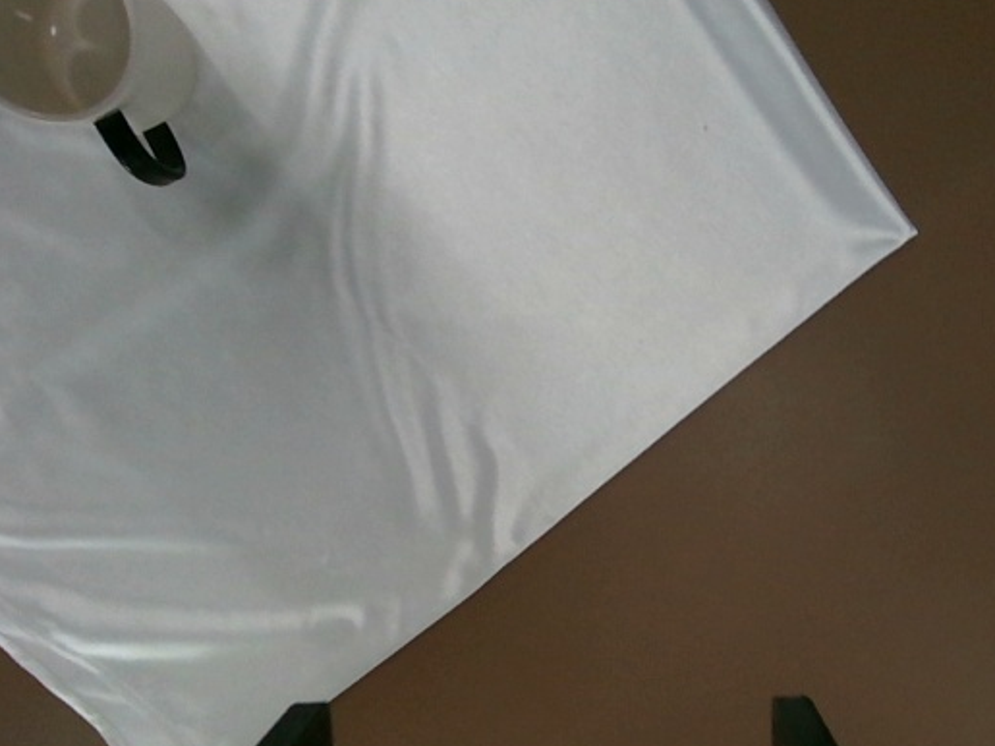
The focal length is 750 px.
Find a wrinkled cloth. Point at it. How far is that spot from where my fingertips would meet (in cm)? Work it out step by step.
Where the fingertips would meet: at (554, 710), depth ~ 16.4 cm
Wrinkled cloth: at (489, 217), depth ~ 50.0 cm
Forward = object depth - fingertip depth = 50.0 - 16.4 = 33.6 cm
Right of the fingertips ~ -6.5 cm
Down from the fingertips ~ -20.7 cm
Total distance = sqrt(forward**2 + right**2 + down**2) = sqrt(33.6**2 + (-6.5)**2 + (-20.7)**2) = 40.0 cm
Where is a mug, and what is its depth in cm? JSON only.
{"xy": [82, 47], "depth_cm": 44.4}
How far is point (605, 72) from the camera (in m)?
0.48
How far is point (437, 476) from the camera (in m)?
0.54
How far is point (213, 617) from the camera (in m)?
0.55
